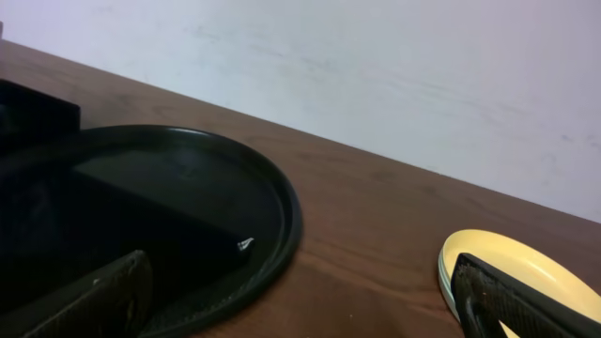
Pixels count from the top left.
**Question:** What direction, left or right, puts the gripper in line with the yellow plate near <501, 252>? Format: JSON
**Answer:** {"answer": "right"}

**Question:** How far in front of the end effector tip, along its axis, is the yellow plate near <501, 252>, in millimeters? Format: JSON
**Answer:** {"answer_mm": 237}

